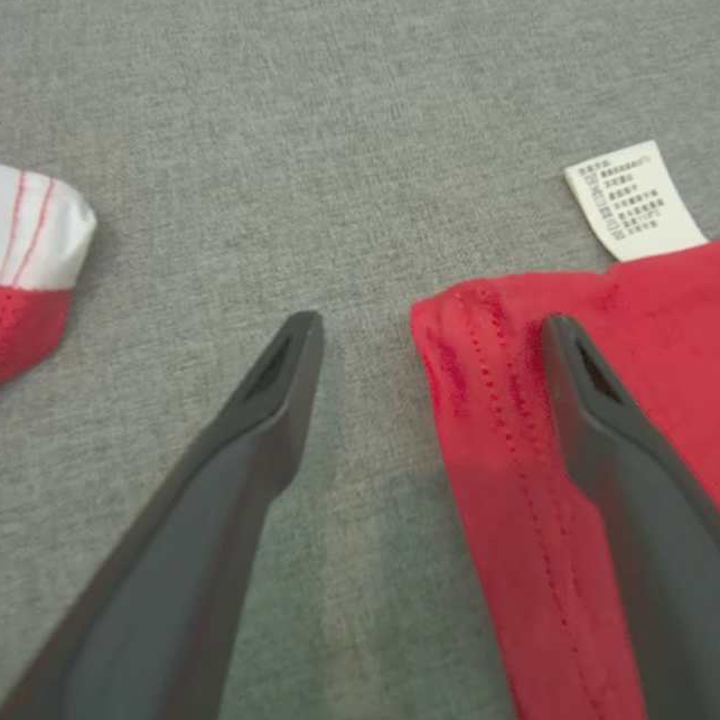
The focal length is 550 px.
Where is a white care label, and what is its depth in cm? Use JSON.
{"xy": [637, 216], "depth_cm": 13.5}
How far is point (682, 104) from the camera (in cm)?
15.2
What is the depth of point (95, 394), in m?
0.114
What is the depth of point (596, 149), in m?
0.144
